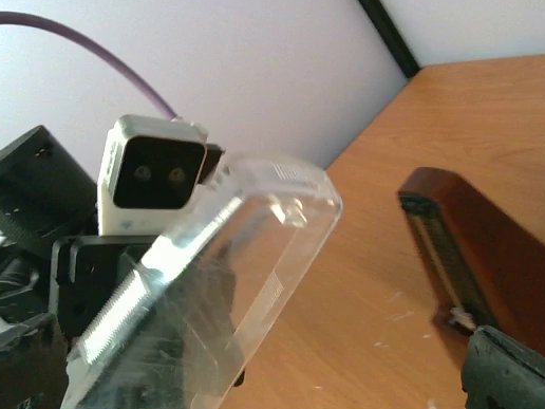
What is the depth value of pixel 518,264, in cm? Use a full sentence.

Pixel 518,264 sits 28.2 cm from the camera.

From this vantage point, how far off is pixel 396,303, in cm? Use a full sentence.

The z-distance from the camera to pixel 396,303 is 47.7 cm.

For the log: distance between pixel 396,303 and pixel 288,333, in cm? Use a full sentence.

Between pixel 396,303 and pixel 288,333, the distance is 15.5 cm.

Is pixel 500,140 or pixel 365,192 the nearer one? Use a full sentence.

In the comparison between pixel 500,140 and pixel 365,192, the closer to the camera is pixel 500,140.

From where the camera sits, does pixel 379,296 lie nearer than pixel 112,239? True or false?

false

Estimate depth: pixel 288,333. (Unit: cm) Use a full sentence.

The distance between the camera and pixel 288,333 comes out to 55.6 cm.

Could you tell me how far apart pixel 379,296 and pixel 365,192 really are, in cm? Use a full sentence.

The real-world distance between pixel 379,296 and pixel 365,192 is approximately 21.0 cm.

